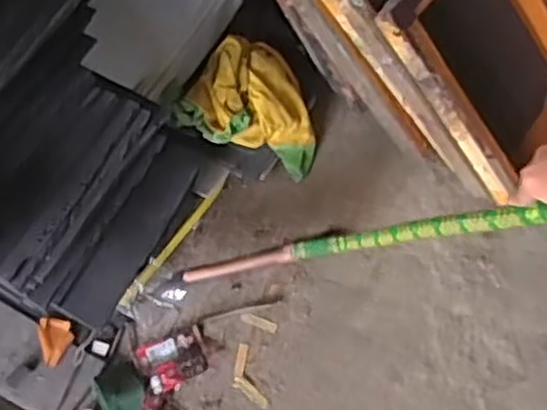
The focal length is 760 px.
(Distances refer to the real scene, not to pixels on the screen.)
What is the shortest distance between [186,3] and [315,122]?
30.3cm

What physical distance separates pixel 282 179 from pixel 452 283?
0.34m

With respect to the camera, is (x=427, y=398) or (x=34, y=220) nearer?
(x=34, y=220)

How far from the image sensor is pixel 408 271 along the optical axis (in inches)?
47.93

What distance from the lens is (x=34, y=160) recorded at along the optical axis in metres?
0.99

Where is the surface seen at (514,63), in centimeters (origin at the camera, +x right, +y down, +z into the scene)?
(42.8, -25.1, 133.0)

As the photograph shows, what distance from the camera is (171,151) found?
4.121ft

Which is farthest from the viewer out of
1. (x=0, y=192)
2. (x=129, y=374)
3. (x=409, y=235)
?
(x=129, y=374)

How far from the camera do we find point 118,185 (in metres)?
1.06

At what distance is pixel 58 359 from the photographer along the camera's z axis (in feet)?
3.92

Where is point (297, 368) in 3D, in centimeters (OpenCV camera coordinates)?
(3.7, 25.2, 118.2)

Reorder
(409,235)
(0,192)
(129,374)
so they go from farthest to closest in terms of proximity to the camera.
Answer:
(129,374)
(0,192)
(409,235)

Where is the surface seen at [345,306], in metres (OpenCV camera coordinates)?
(0.116, 0.162, 1.222)

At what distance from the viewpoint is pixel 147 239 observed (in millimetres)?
1172

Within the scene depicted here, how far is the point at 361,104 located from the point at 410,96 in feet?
0.51

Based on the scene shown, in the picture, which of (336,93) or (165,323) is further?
(336,93)

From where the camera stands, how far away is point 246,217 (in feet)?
4.25

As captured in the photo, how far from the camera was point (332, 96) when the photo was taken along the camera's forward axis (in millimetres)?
1336

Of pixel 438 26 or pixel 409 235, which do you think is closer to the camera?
pixel 409 235

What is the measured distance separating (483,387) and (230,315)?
0.41 m

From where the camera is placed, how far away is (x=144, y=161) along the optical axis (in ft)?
3.53

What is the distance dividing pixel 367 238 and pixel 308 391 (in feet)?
1.36

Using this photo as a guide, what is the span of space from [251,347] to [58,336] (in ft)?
1.00
